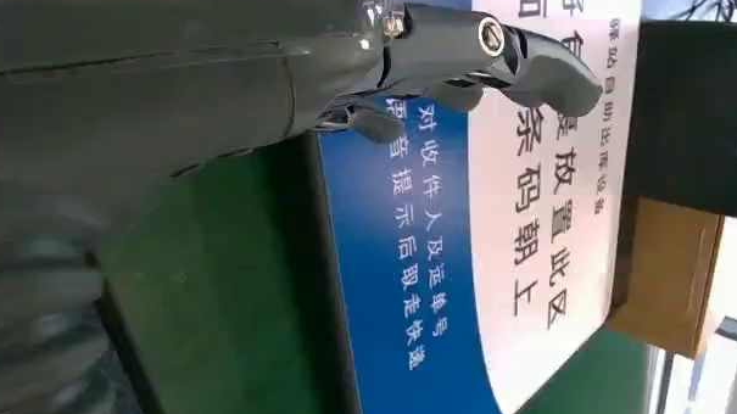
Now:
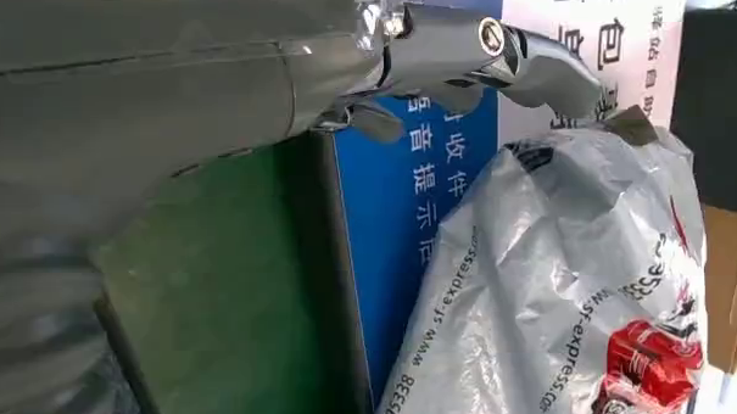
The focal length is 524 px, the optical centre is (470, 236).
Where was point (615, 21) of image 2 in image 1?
[575, 34]
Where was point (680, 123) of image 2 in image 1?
[638, 126]
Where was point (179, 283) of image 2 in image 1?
[178, 282]
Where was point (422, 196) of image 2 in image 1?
[400, 198]
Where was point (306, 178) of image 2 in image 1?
[292, 184]
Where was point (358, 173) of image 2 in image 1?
[342, 179]
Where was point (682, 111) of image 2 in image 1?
[640, 115]
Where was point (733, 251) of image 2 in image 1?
[689, 246]
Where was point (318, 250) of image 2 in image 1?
[304, 250]
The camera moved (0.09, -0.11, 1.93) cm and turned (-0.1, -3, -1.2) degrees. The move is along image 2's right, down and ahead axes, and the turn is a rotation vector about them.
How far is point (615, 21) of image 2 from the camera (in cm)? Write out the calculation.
Same point in image 1: (575, 34)
Lens distortion: small
Without the rotation = (575, 34) rotated by (0.1, 3, 1.2) degrees = (608, 33)
Shift in y = 33 - 21 = 12 px
Pixels from centre = 33 - 236 = -203 px
Depth = (focal length · move down - pixels from centre · move ahead) / shift = (524 · (-0.11) - (-203) · 1.93) / 12 = (-57.64 - (-391.79)) / 12 = 334.15 / 12 = 27.8 cm
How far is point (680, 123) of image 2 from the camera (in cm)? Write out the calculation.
Same point in image 1: (638, 126)
Lens distortion: small
Without the rotation = (638, 126) rotated by (0.1, 3, 1.2) degrees = (671, 127)
Shift in x = 671 - 680 = -9 px, too small to triangulate
Depth by eye ≈ 35.7 cm
